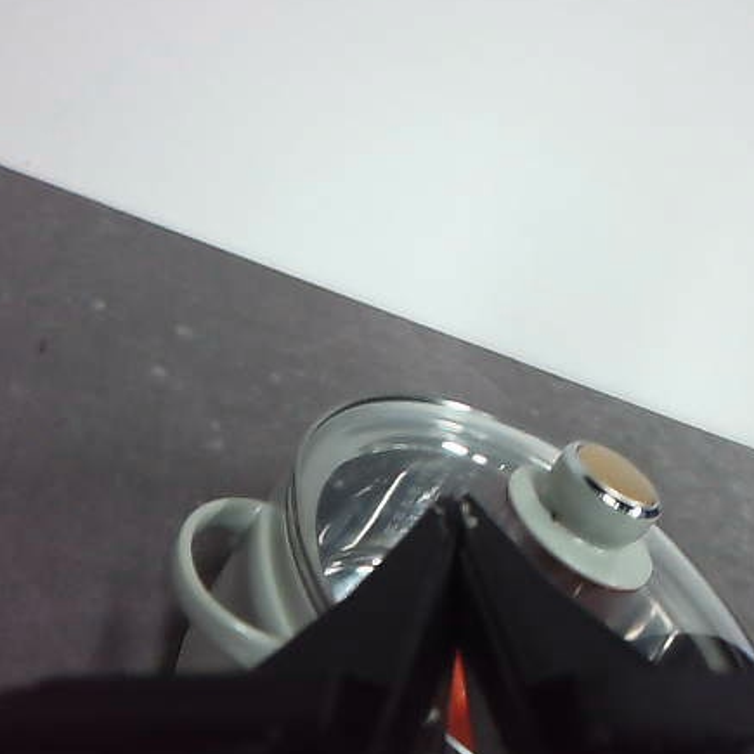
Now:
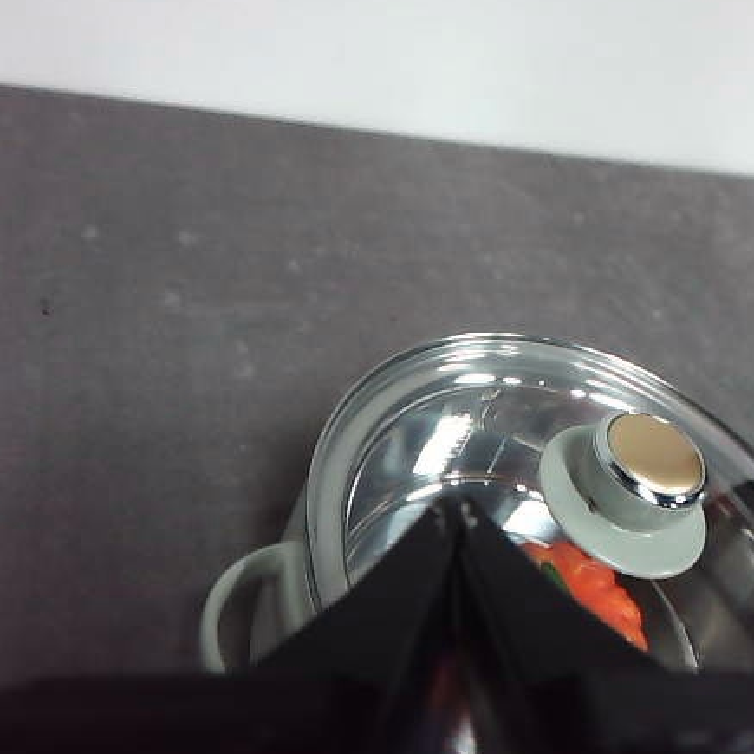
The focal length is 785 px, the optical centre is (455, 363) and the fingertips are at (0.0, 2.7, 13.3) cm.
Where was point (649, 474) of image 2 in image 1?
[612, 485]
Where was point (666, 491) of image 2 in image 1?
[626, 500]
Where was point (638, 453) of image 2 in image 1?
[603, 472]
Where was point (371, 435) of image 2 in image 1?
[344, 465]
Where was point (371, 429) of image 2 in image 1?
[344, 458]
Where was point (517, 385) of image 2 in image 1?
[481, 464]
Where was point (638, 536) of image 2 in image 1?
[595, 550]
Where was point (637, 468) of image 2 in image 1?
[601, 478]
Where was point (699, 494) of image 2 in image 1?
[653, 515]
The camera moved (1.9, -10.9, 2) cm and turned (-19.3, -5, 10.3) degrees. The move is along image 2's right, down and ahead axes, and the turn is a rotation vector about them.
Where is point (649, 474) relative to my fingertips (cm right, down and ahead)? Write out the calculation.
Match in image 1: (612, 485)
Lens distortion: small
With the camera's turn undone = (612, 485) rotated by (19.3, 5, -10.3) degrees = (683, 181)
Parallax in y = 181 - 474 = -293 px
Pixels from centre = 181 - 363 = -182 px
Depth = (focal length * move down - pixels from centre * move ahead) / parallax = (785 * (-10.9) - (-182) * 2) / (-293) = (-8556.5 - (-364)) / (-293) = -8192.5 / (-293) = 28.0 cm
Right of the camera = (x - centre x) * depth / focal length = (649 - 455) * 28.0 / 785 = 6.9 cm
Down from the camera = (y - centre y) * depth / focal length = (474 - 363) * 28.0 / 785 = 4.0 cm
Offset = (right, down, depth) - fingertips = (6.9, 4.0, 28.0) - (0.0, 2.7, 13.3) = (6.9, 1.3, 14.7) cm
Between the fingers? no
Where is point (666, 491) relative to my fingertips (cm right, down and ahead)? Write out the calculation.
Match in image 1: (626, 500)
Lens distortion: small
With the camera's turn undone = (626, 500) rotated by (19.3, 5, -10.3) degrees = (699, 194)
Parallax in y = 194 - 491 = -297 px
Pixels from centre = 194 - 363 = -169 px
Depth = (focal length * move down - pixels from centre * move ahead) / parallax = (785 * (-10.9) - (-169) * 2) / (-297) = (-8556.5 - (-338)) / (-297) = -8218.5 / (-297) = 27.7 cm
Right of the camera = (x - centre x) * depth / focal length = (666 - 455) * 27.7 / 785 = 7.4 cm
Down from the camera = (y - centre y) * depth / focal length = (491 - 363) * 27.7 / 785 = 4.5 cm
Offset = (right, down, depth) - fingertips = (7.4, 4.5, 27.7) - (0.0, 2.7, 13.3) = (7.4, 1.8, 14.4) cm
Between the fingers? no
